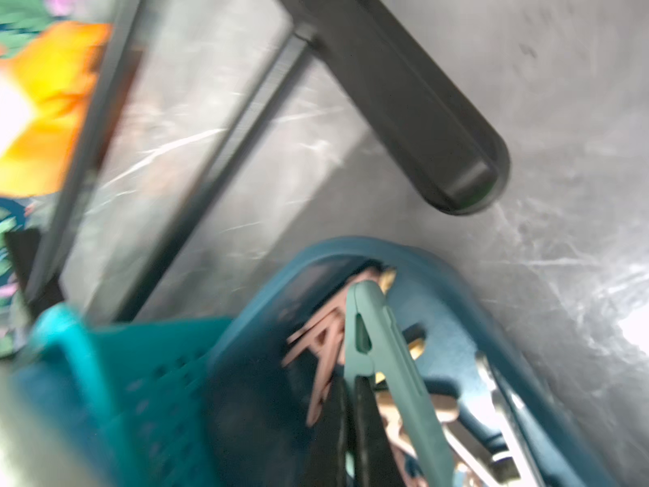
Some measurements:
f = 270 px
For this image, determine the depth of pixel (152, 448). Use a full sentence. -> Pixel (152, 448) lies at roughly 0.131 meters from the camera.
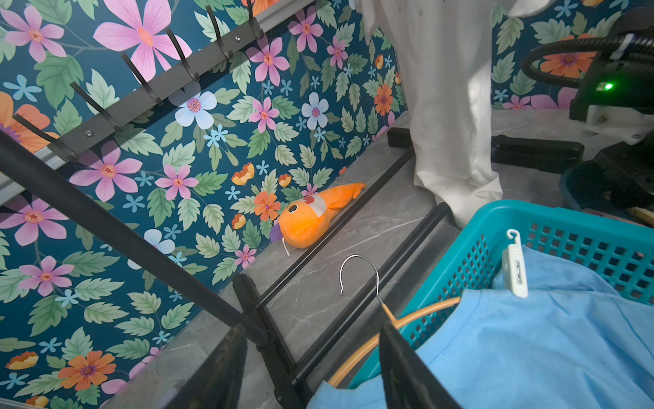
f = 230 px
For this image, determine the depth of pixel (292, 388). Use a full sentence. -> Pixel (292, 388) lies at roughly 0.316 meters from the camera.
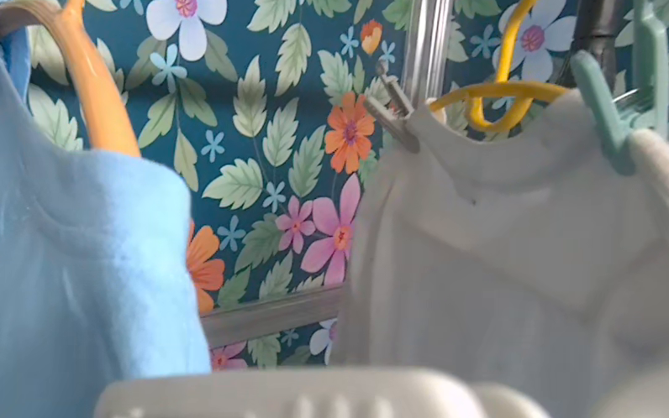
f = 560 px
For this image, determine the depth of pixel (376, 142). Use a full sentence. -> Pixel (376, 142) lies at roughly 0.739 meters from the camera.
